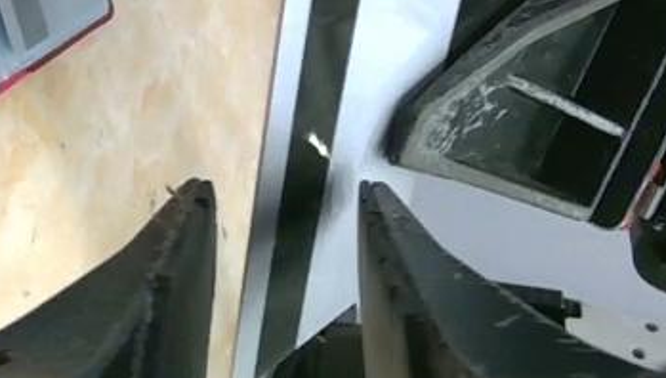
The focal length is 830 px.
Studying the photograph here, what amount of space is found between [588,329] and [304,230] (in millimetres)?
345

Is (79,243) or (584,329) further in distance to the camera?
(584,329)

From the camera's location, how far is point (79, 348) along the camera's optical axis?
0.074 m

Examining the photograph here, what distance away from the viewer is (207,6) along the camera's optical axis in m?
0.395

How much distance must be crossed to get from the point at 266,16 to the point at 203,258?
38.5 centimetres

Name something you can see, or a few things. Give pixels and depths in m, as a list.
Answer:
- white credit card [359,109]: 0.145 m

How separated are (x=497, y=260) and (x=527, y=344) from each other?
0.762 m

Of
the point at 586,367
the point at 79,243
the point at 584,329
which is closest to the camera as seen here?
the point at 586,367

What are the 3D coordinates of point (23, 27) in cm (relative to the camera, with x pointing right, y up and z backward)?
(-9.3, 4.8, -23.8)

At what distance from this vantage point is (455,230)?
82.2 centimetres

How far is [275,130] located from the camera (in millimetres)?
129

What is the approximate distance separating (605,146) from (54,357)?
0.168 metres

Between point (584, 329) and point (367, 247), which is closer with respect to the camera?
point (367, 247)

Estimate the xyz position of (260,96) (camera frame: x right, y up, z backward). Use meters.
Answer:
(-0.042, 0.053, -0.465)

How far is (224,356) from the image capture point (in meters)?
0.408

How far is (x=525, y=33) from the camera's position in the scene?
170 millimetres

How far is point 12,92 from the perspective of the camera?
0.824 feet

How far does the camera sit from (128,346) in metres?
0.076
